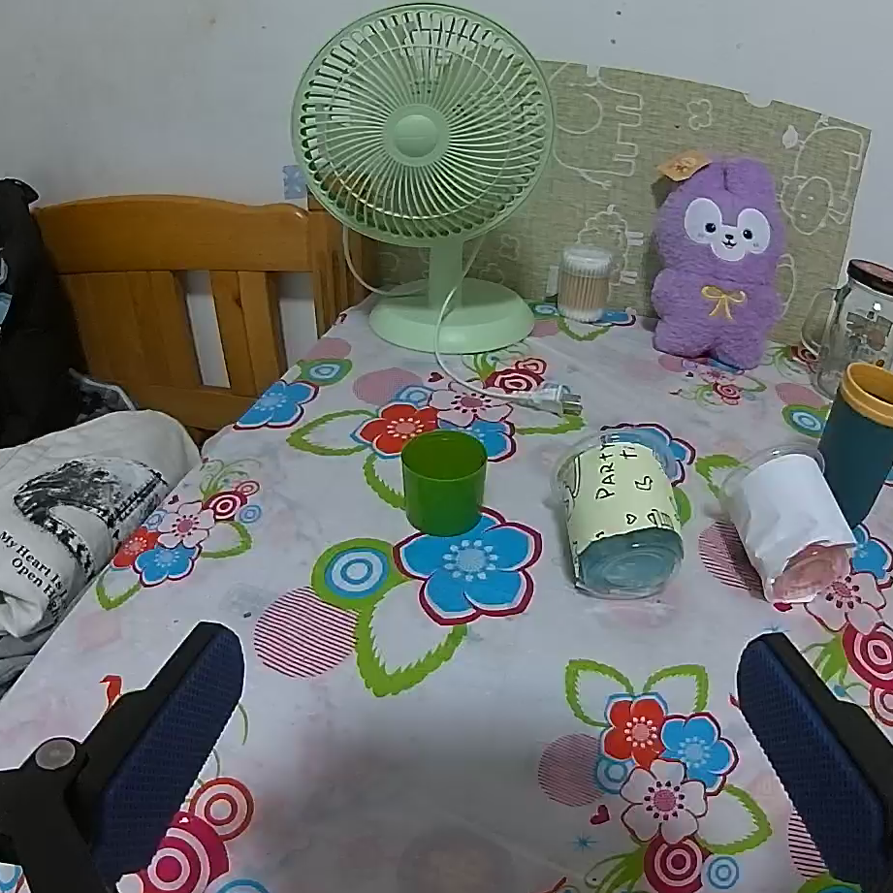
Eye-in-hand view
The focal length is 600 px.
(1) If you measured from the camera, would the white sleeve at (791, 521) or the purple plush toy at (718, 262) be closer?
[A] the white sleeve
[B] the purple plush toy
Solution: A
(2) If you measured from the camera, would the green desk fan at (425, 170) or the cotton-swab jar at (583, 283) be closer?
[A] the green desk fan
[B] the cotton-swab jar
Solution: A
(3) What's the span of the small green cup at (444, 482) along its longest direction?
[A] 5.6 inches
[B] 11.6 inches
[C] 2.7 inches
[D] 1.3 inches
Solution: C
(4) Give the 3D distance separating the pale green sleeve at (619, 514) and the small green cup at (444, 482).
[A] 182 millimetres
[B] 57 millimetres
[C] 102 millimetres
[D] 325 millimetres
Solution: C
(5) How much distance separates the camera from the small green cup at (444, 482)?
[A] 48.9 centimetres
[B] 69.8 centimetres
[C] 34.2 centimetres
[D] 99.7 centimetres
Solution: C
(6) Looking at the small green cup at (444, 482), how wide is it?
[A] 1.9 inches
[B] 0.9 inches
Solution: A
